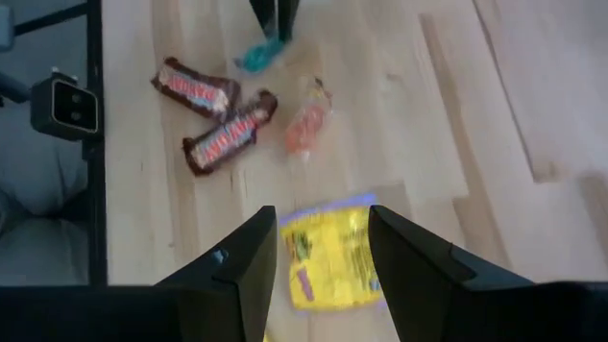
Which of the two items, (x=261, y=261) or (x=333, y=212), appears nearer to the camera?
(x=261, y=261)

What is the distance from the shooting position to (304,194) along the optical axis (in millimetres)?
256

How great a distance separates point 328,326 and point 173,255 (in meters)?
0.145

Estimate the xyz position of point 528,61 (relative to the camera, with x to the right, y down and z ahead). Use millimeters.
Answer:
(171, -84, 237)

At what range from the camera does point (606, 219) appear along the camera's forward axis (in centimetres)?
20.8

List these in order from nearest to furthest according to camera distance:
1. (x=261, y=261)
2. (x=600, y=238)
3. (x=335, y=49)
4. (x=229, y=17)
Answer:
(x=261, y=261), (x=600, y=238), (x=335, y=49), (x=229, y=17)

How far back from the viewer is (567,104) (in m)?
0.225

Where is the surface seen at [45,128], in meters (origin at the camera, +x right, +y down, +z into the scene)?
(-0.225, -0.037, 0.267)

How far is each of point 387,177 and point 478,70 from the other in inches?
4.33

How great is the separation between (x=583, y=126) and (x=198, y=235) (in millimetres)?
306

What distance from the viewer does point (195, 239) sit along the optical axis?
0.884 ft

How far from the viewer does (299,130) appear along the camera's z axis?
10.27 inches

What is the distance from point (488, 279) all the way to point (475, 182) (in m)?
0.192

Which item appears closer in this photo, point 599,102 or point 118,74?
point 599,102

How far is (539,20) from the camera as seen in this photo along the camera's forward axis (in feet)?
0.789

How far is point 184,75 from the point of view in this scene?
279mm

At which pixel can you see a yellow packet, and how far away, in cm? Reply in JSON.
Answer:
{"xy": [330, 253], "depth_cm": 23.4}

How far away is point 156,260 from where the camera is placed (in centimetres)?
27.4
